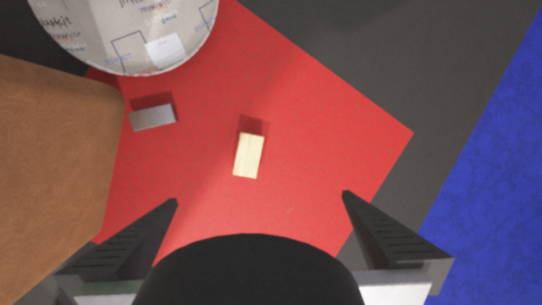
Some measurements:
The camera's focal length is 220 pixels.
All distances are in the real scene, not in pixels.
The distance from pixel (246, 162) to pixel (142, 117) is 5.4 inches.
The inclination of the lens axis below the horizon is 78°.
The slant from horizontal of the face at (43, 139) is 90°.
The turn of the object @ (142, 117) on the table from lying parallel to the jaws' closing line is 10°.
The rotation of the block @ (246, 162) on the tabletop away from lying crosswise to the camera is 78°.
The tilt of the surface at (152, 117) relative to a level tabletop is 0°.
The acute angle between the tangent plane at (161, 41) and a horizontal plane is 0°.
